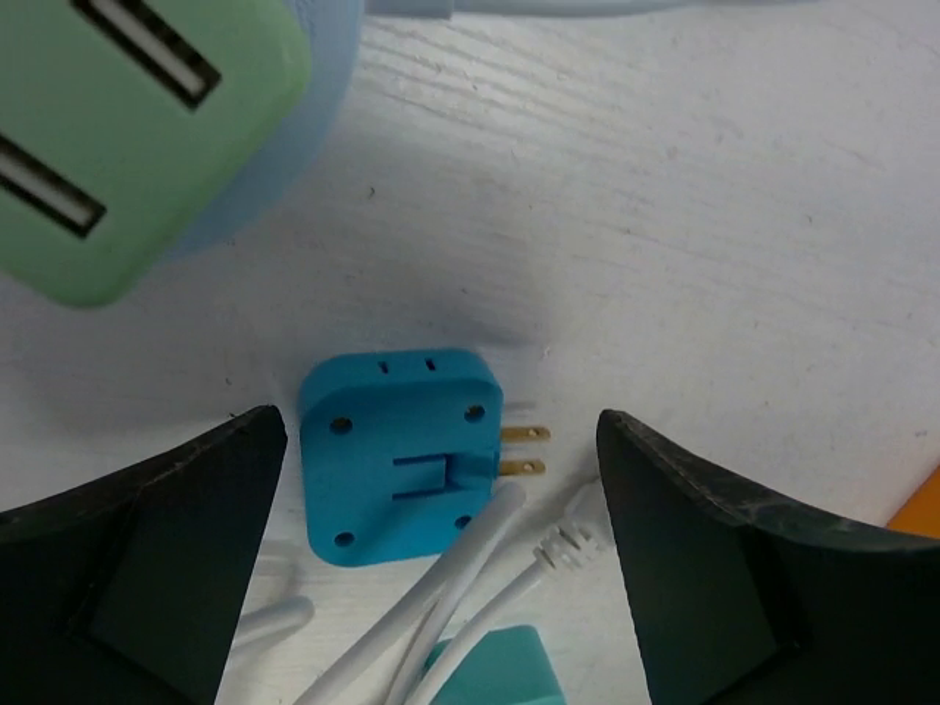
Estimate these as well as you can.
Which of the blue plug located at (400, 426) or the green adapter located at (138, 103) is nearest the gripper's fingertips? the blue plug
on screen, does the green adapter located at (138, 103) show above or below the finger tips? above
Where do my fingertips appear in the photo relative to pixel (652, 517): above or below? above
